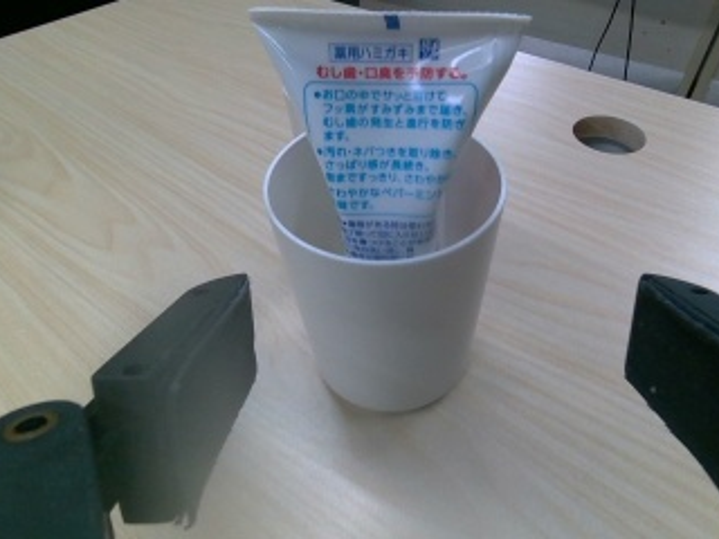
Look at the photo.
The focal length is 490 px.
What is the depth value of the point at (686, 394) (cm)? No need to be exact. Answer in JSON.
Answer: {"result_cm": 8}
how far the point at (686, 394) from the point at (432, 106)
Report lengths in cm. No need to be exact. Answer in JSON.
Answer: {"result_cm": 8}
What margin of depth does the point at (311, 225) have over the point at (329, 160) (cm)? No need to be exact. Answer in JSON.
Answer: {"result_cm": 6}
